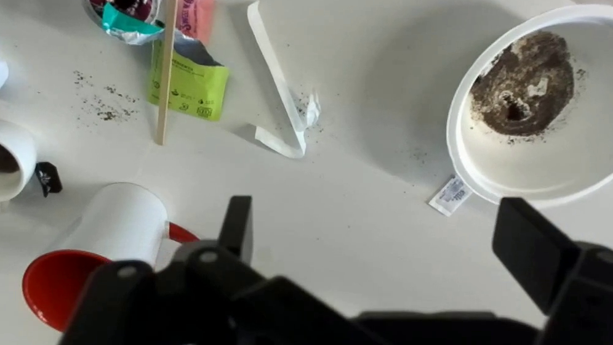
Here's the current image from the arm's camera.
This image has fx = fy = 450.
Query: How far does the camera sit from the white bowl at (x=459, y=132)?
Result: 336 millimetres
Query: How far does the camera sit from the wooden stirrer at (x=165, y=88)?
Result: 342 millimetres
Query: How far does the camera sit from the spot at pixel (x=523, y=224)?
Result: 145 millimetres
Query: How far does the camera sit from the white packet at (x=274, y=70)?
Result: 358 millimetres
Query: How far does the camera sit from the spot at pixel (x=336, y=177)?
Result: 409 millimetres
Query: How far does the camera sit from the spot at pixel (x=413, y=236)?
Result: 442 millimetres
